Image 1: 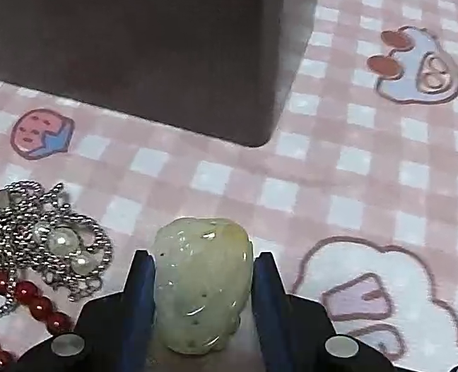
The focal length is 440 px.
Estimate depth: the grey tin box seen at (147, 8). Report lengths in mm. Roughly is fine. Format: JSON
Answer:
{"estimate_mm": 126}
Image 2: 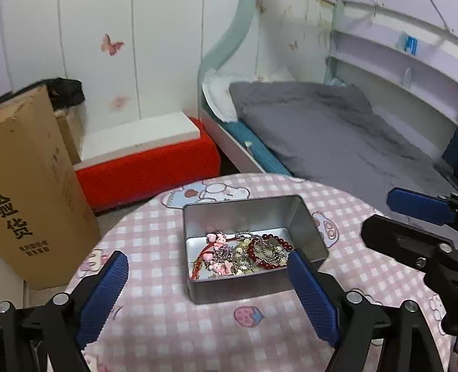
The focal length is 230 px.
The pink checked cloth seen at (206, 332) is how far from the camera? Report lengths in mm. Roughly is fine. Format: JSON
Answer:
{"estimate_mm": 200}
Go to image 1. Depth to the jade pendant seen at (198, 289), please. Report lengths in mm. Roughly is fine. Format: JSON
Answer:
{"estimate_mm": 116}
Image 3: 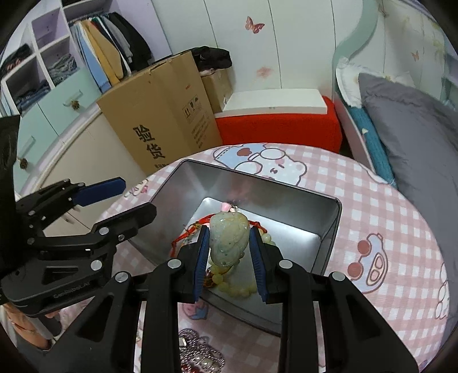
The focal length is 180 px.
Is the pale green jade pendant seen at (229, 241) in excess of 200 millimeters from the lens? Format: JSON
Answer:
{"estimate": false}
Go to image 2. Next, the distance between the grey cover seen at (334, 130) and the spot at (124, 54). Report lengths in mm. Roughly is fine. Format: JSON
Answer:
{"estimate_mm": 1164}
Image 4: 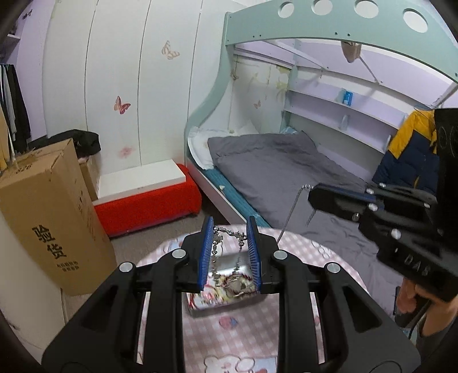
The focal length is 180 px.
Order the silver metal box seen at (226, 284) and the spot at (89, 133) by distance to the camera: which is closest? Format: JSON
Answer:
{"estimate": "silver metal box seen at (226, 284)"}
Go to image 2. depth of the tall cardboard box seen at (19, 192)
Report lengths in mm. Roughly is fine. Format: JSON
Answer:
{"estimate_mm": 486}
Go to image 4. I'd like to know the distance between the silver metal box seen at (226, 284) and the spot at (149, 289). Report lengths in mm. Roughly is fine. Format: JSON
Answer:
{"estimate_mm": 283}
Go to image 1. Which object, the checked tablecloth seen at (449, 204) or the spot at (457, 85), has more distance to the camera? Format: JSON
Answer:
{"estimate": "spot at (457, 85)"}
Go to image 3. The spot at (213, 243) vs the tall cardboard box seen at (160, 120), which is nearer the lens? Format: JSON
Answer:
{"estimate": "spot at (213, 243)"}
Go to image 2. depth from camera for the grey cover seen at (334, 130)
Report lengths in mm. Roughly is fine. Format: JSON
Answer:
{"estimate_mm": 1014}
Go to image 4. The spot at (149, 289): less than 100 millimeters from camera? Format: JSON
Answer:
{"estimate": true}
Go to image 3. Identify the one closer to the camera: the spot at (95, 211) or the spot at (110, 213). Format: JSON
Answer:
{"estimate": "spot at (110, 213)"}
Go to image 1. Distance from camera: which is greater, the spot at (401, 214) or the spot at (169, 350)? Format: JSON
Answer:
{"estimate": "spot at (401, 214)"}
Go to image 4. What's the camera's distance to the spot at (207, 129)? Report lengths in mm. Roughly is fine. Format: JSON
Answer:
{"estimate_mm": 1463}
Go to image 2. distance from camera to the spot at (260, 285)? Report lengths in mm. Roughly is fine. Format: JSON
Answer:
{"estimate_mm": 211}
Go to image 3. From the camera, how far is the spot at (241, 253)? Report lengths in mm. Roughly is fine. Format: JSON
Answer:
{"estimate_mm": 118}
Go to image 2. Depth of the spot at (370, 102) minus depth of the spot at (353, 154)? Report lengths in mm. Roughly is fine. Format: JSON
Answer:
{"estimate_mm": 573}
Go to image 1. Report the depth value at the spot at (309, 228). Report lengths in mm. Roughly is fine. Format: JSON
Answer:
{"estimate_mm": 142}
